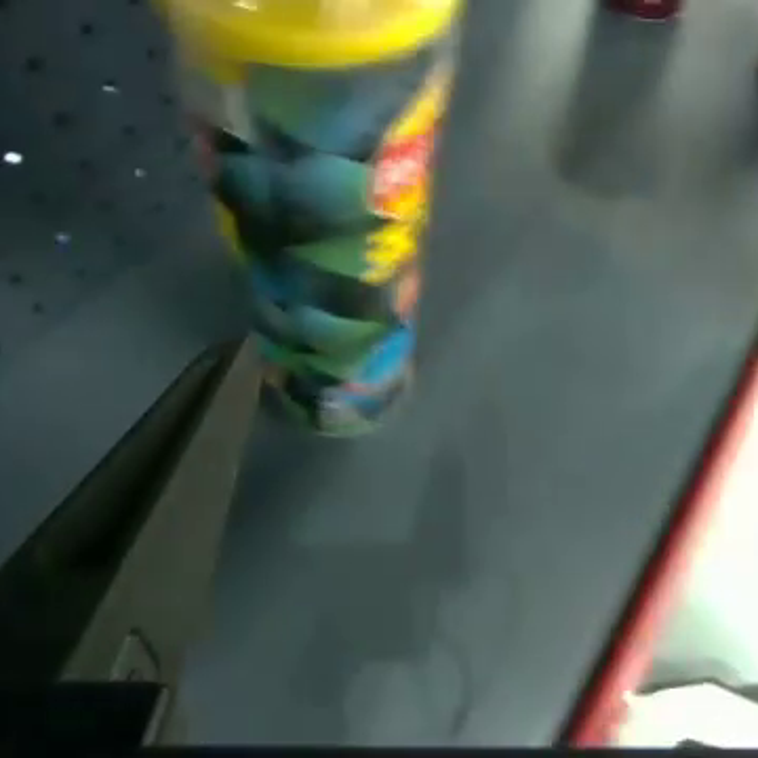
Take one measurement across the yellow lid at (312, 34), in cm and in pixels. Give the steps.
True size ≈ 5.6 cm
Edges: (184, 34), (441, 34)
Size in the image = 441 - 184 = 257 px
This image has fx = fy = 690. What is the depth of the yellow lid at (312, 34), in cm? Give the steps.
Distance from the camera = focal length × true size / size in the image = 690 × 5.6 / 257 = 15.0 cm
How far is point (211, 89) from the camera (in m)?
0.162
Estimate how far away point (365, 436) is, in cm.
31.9
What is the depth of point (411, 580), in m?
0.292
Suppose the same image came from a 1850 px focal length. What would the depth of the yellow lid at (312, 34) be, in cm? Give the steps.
Distance from the camera = focal length × true size / size in the image = 1850 × 5.6 / 257 = 40.3 cm
